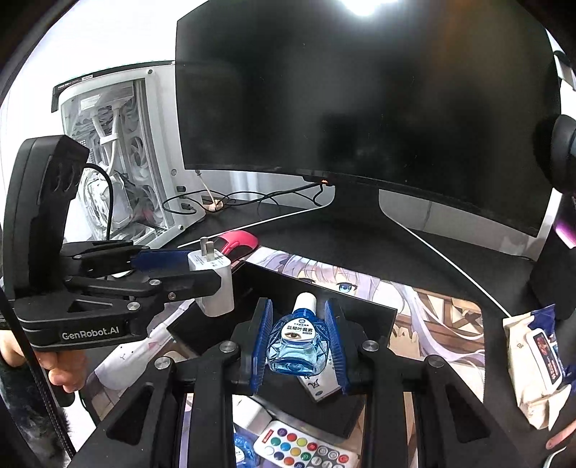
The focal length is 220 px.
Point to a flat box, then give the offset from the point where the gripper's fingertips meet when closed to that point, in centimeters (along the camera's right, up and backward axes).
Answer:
[317, 389], offset (1.6, -8.7, -3.9)

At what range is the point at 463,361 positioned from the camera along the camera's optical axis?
0.581 feet

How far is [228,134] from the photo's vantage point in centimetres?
30.3

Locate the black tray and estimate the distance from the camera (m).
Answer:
(378,317), 0.187 m

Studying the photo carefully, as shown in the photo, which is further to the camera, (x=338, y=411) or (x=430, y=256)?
(x=430, y=256)

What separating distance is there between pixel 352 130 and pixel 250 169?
168 millimetres

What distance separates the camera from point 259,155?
300mm

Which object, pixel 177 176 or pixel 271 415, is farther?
pixel 177 176

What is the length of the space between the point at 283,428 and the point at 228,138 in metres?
0.38

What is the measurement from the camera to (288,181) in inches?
21.54

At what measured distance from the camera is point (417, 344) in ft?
0.69

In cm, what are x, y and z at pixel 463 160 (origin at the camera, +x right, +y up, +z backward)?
(18.0, 9.8, -17.5)

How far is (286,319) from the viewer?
4.34 inches

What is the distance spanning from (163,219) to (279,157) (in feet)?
1.08

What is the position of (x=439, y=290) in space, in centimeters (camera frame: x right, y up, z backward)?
(20.9, -5.9, -27.5)

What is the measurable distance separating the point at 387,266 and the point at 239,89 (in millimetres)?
354

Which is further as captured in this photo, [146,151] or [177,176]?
[177,176]

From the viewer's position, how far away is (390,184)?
23.6 centimetres

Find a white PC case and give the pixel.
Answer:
(119,151)

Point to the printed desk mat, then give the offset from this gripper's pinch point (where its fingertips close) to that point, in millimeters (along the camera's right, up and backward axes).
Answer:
[432, 306], offset (182, -39, -124)

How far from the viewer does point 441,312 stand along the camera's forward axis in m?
0.24

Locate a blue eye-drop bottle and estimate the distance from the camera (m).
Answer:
[299, 342], 0.096 m
